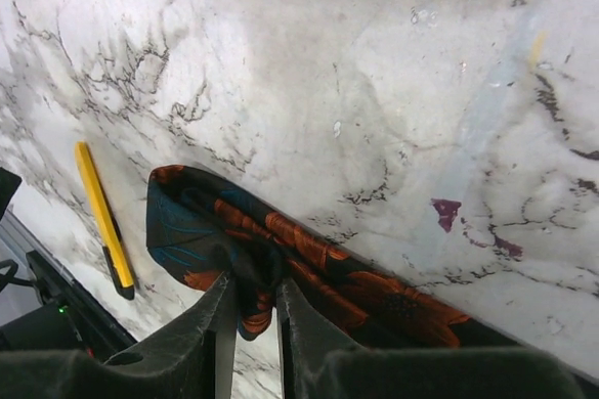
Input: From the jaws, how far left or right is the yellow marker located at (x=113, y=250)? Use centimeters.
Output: left 9.5 centimeters
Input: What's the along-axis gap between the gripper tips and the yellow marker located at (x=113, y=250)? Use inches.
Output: approx. 2.8 inches
